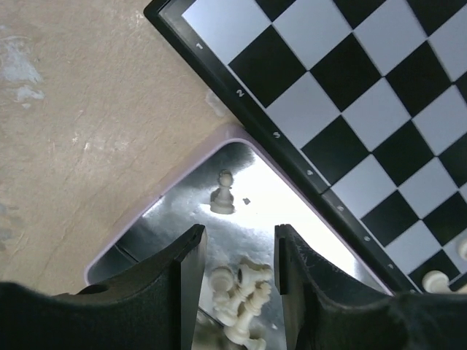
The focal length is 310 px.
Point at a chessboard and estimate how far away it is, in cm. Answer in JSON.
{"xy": [396, 95], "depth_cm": 18.3}
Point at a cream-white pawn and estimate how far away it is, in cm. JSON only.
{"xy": [435, 281], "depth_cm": 22.6}
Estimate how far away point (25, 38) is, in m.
0.165
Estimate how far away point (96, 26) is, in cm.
16.7
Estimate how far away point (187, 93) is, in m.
0.184
